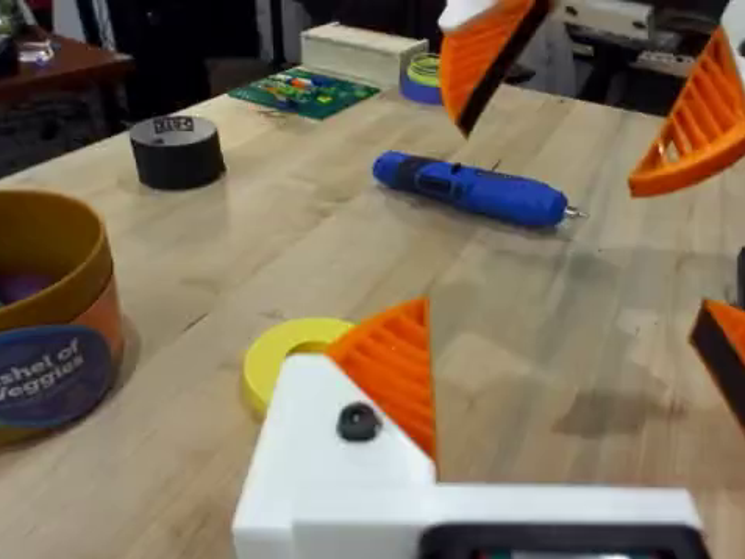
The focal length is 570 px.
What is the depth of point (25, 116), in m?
2.866
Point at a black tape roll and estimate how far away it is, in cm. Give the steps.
Pixel: (178, 152)
Edge pixels: (135, 161), (219, 143)
Apparent size = √((219 - 135)² + (161 - 143)²) = 86 px
Real size ≈ 8.2 cm
Depth = focal length × real size / apparent size = 570 × 8.2 / 86 = 54.3 cm
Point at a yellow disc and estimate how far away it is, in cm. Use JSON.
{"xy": [294, 344], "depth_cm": 38.6}
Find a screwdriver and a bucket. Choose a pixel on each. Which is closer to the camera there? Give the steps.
Screwdriver: at (472, 186), depth ≈ 56.5 cm
Bucket: at (30, 338), depth ≈ 28.2 cm
Compare the depths: 28.2 < 56.5
Answer: bucket
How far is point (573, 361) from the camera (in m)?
0.418
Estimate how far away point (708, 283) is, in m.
0.518
